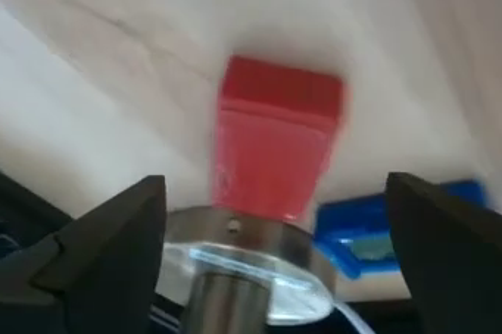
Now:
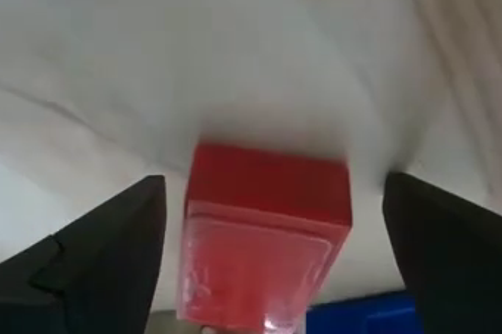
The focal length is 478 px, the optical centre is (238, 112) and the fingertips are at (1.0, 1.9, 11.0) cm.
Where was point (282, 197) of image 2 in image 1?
[291, 96]
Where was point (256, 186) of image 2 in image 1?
[273, 88]
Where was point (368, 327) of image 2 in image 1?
[367, 219]
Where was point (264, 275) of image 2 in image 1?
[277, 163]
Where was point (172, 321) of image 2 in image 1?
[205, 212]
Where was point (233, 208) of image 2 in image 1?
[255, 102]
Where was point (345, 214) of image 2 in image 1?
[338, 111]
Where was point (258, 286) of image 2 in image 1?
[273, 173]
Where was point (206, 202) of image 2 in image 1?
[233, 98]
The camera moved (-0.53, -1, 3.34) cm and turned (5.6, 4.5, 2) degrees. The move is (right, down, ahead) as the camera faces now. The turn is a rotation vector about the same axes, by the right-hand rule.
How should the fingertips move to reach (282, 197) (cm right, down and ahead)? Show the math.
Same point in image 1: (291, 96)
Lens distortion: small
Corrected for the turn = (291, 96) rotated by (-5.6, -4.5, -2) degrees = (253, 142)
Parallax in y = 142 − 197 = -55 px
Pixels from centre = 142 − 112 = 30 px
Depth = (focal length × move down − pixels from centre × move ahead) ÷ parallax = (478 × (-1) − 30 × 3.34) ÷ (-55) = (-478 − 100.2) ÷ (-55) = -578.2 ÷ (-55) = 10.5 cm
Right of the camera = (x − centre x) × depth ÷ focal length = (282 − 238) × 10.5 ÷ 478 = 1.0 cm
Down from the camera = (y − centre y) × depth ÷ focal length = (197 − 112) × 10.5 ÷ 478 = 1.9 cm
Offset = (right, down, depth) − fingertips = (1.0, 1.9, 10.5) − (1.0, 1.9, 11.0) = (0.0, 0.0, -0.5) cm
Between the fingers? yes
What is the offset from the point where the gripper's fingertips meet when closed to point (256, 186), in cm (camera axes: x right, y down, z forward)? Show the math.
Same point in image 1: (273, 88)
Lens distortion: small
Corrected for the turn = (273, 88) rotated by (-5.6, -4.5, -2) degrees = (235, 134)
Parallax in y = 134 − 186 = -52 px
Pixels from centre = 134 − 112 = 22 px
Depth = (focal length × move down − pixels from centre × move ahead) ÷ parallax = (478 × (-1) − 22 × 3.34) ÷ (-52) = (-478 − 73.48) ÷ (-52) = -551.48 ÷ (-52) = 10.6 cm
Right of the camera = (x − centre x) × depth ÷ focal length = (256 − 238) × 10.6 ÷ 478 = 0.4 cm
Down from the camera = (y − centre y) × depth ÷ focal length = (186 − 112) × 10.6 ÷ 478 = 1.6 cm
Offset = (right, down, depth) − fingertips = (0.4, 1.6, 10.6) − (1.0, 1.9, 11.0) = (-0.6, -0.3, -0.4) cm
Between the fingers? yes
